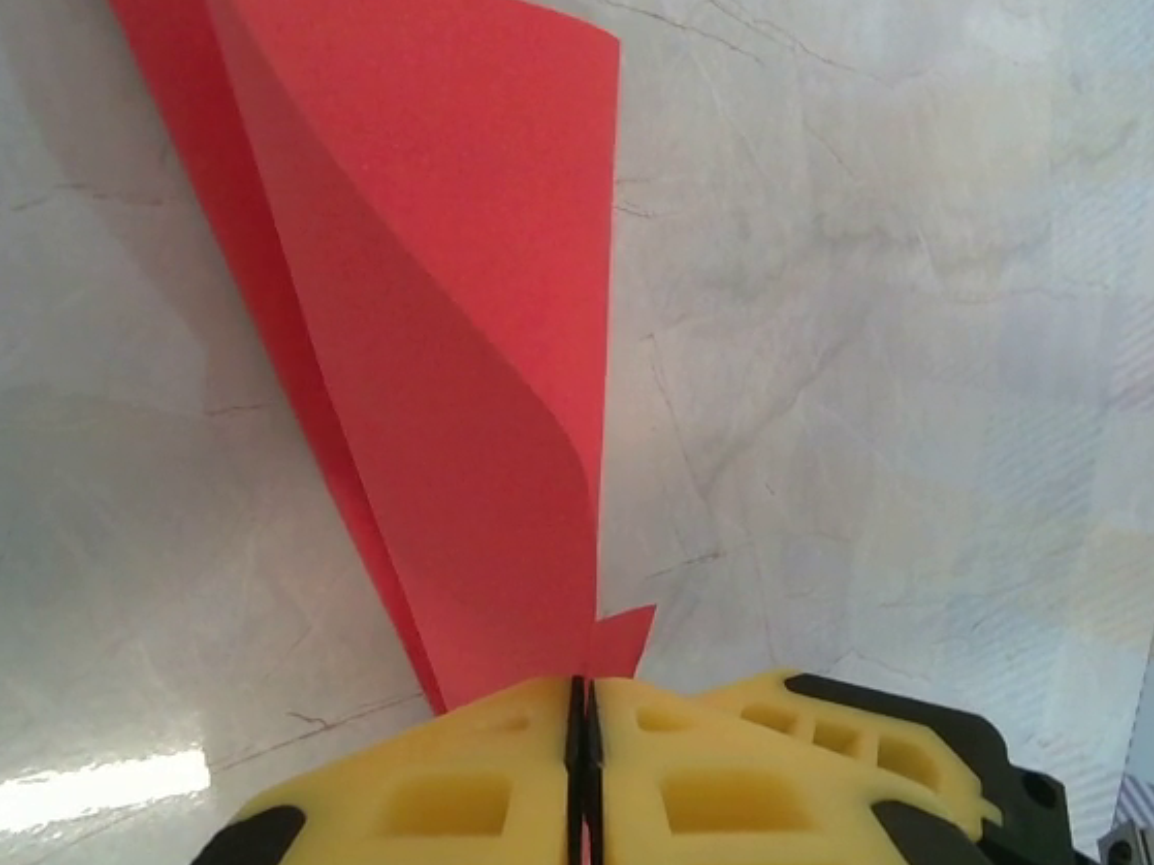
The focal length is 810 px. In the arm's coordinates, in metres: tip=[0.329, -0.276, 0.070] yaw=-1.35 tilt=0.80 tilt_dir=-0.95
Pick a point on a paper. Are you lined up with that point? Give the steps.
Paper: at (393, 131)
Where the gripper would land, going straight down: (360, 594)
Error right in the picture ≈ 0.006 m
Error up in the picture ≈ 0.070 m
Picture right, in the arm's axes = (cos(yaw), sin(yaw)) = (cos(-1.35), sin(-1.35)) = (0.219, -0.976)
Picture up, in the arm's axes = (-sin(yaw), cos(yaw)) = (0.976, 0.219)
Move = error right · picture right + error up · picture up = 0.006 · (0.219, -0.976) + 0.070 · (0.976, 0.219) = (0.070, 0.009) m
Target = tip + move = (0.329, -0.276) + (0.070, 0.009) = (0.399, -0.267) m
Distance to move = √(0.070² + 0.009²) = 0.071 m
Lined up (within 0.02 m)? 0.071 ≥ 0.02, so no
